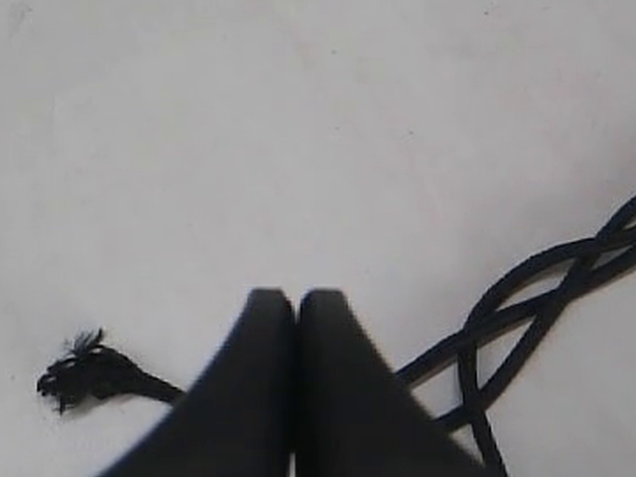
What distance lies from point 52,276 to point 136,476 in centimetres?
28.3

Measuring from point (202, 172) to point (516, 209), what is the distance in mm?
136

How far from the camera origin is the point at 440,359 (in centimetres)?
34.6

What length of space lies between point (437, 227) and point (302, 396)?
0.28 metres

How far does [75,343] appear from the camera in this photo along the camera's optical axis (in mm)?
332

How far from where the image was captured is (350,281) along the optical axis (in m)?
0.36

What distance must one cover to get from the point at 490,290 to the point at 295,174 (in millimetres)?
93

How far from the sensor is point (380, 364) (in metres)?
0.10

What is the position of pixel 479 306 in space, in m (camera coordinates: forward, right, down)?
(0.358, 0.064, 0.027)

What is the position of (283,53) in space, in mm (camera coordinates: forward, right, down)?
(399, -16, -86)

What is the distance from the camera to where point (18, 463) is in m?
0.31

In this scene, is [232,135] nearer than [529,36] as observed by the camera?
Yes

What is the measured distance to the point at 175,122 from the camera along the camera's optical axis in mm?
377

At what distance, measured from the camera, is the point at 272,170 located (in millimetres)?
374

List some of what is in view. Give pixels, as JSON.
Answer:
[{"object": "cord", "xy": [628, 241]}]

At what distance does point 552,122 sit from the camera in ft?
1.32

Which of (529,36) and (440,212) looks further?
(529,36)
